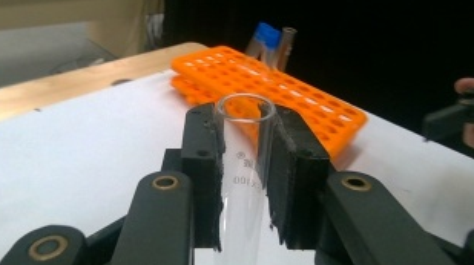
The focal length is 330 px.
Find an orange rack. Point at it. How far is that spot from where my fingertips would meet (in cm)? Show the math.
Where the fingertips would meet: pixel (234, 132), depth ≈ 11.2 cm
Orange rack: pixel (220, 72), depth ≈ 45.1 cm
Forward = object depth − fingertip depth = 45.1 − 11.2 = 33.9 cm
Right of the fingertips ≈ 1.0 cm
Down from the fingertips ≈ -7.6 cm
Straight-line distance = √(forward² + right² + down²) = √(33.9² + 1.0² + (-7.6)²) = 34.8 cm
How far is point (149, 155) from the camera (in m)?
0.358
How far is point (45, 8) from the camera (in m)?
1.501
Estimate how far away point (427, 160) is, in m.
0.443
